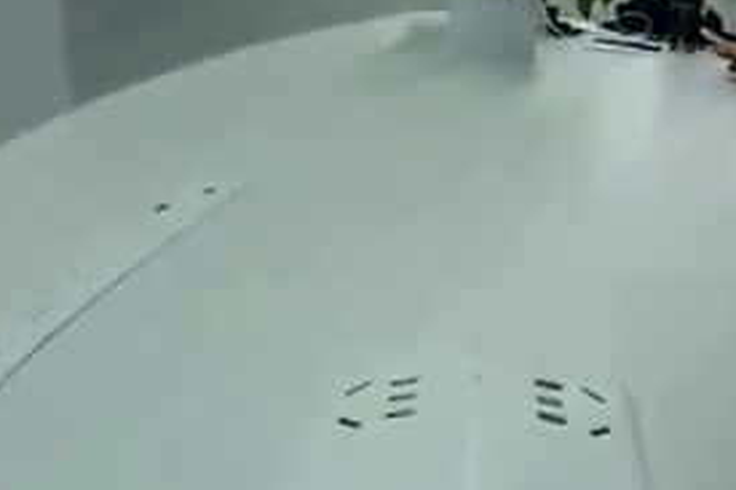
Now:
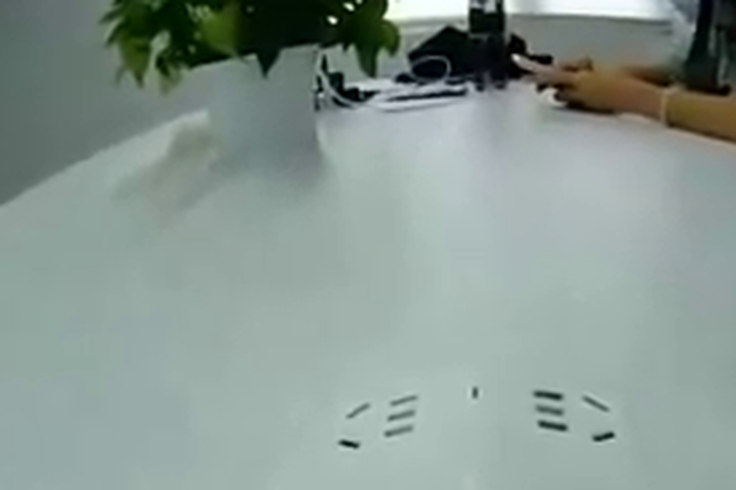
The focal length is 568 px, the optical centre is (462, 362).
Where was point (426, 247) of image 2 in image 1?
[611, 128]
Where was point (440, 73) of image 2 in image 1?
[641, 28]
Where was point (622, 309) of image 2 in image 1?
[720, 179]
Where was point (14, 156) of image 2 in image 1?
[224, 20]
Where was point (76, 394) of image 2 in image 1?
[381, 145]
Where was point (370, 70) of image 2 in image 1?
[584, 13]
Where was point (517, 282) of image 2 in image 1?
[663, 154]
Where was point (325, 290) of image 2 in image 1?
[545, 132]
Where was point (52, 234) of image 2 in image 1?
[318, 72]
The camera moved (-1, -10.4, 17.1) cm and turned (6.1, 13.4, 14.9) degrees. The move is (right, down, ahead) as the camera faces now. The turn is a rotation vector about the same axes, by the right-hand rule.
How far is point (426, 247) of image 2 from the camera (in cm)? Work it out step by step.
Match in image 1: (611, 128)
Lens distortion: too large to triangulate
Depth by eye ≈ 32.7 cm
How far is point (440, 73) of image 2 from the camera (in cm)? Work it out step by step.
Match in image 1: (641, 28)
Lens distortion: too large to triangulate
Depth by eye ≈ 112.3 cm
